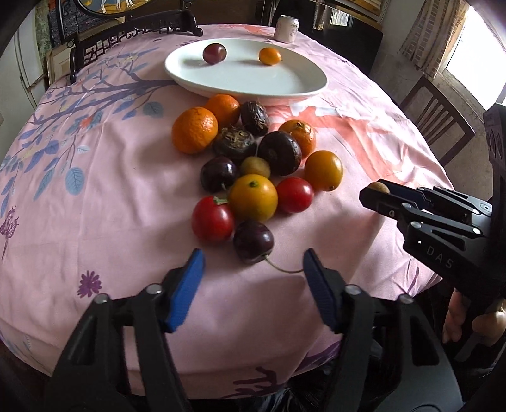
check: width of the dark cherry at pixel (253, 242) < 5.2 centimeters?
yes
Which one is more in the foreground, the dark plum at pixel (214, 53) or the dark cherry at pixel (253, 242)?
dark cherry
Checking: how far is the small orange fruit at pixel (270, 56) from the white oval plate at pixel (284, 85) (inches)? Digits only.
3.2
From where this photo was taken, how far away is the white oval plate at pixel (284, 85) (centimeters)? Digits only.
25.9
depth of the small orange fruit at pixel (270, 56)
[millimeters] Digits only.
274
